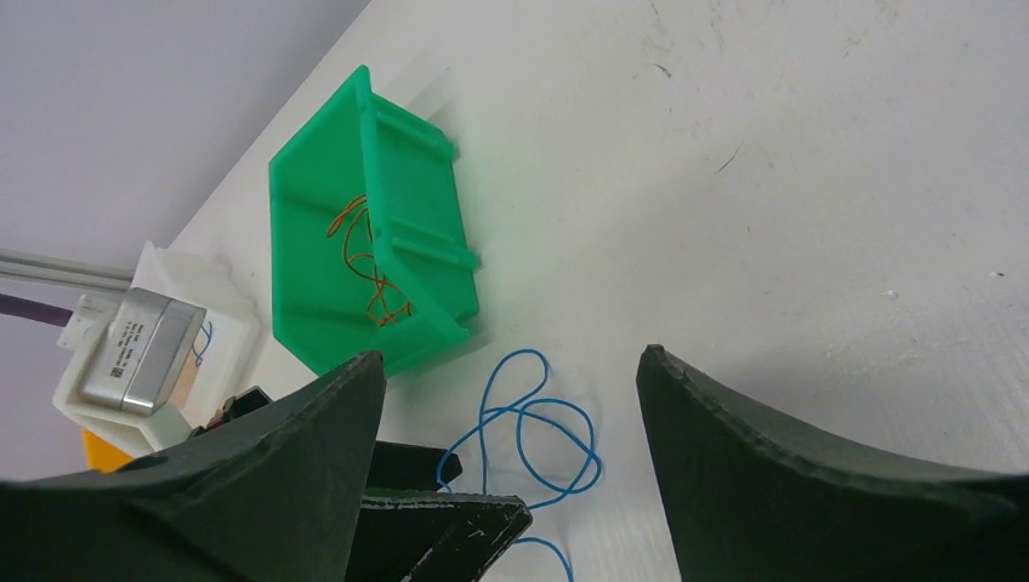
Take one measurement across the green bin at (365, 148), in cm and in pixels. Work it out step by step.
True span ≈ 13.7 cm
Edges: (270, 222), (459, 218)
Span in the image = √((459 - 270)² + (222 - 218)²) = 189 px
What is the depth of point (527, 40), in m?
0.355
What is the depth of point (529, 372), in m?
0.306
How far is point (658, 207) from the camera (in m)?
0.271
